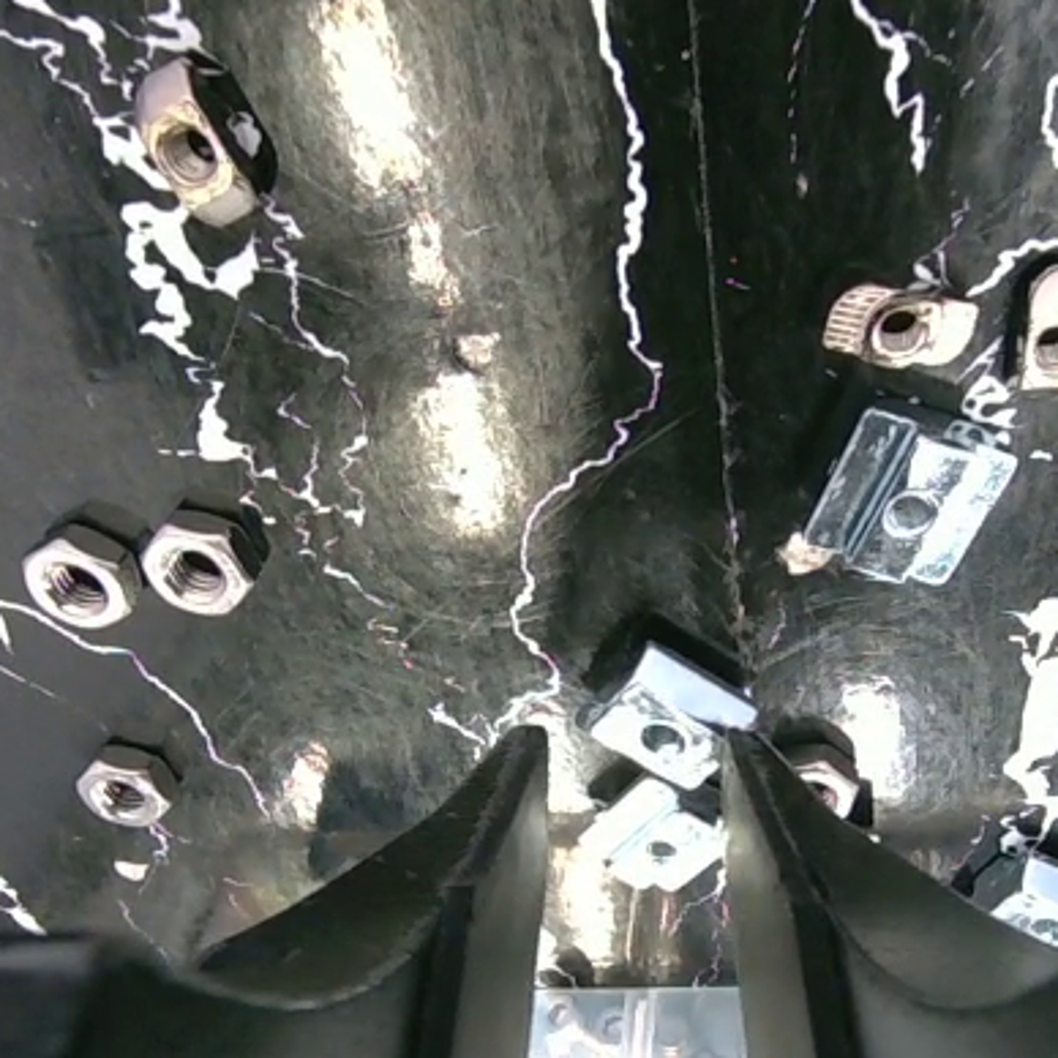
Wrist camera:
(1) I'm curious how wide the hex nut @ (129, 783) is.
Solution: 1.4 centimetres.
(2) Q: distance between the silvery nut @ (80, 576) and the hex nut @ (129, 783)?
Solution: 3.8 centimetres.
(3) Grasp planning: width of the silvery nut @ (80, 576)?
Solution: 1.4 centimetres.
